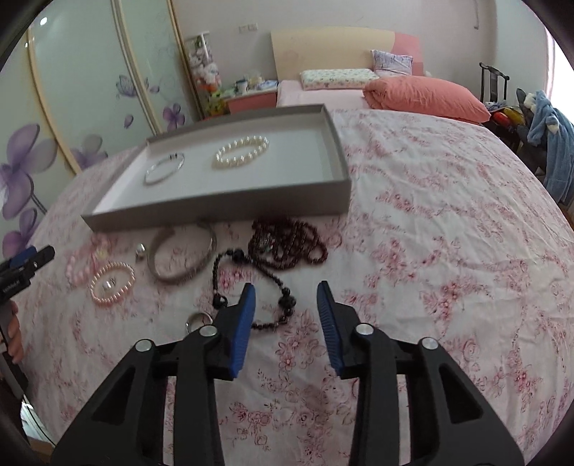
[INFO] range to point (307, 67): 164.0cm
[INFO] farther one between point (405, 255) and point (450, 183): Point (450, 183)
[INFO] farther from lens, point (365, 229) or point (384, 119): Point (384, 119)
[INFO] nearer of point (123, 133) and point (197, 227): Point (197, 227)
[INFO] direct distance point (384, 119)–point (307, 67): 189.4cm
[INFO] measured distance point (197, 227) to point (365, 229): 14.9cm
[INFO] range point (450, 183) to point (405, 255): 12.8cm
